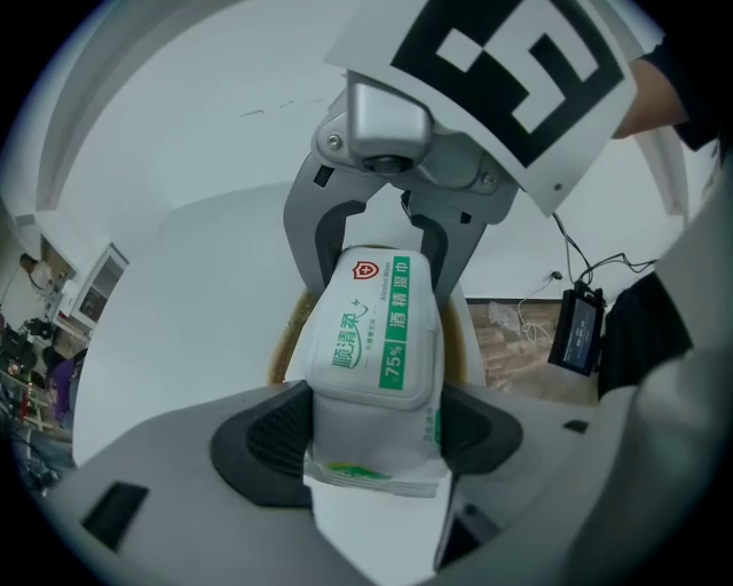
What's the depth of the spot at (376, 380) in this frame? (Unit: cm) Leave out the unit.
9.6
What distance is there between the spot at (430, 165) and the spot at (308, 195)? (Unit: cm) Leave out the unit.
6.6
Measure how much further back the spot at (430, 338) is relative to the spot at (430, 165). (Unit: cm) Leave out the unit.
3.9
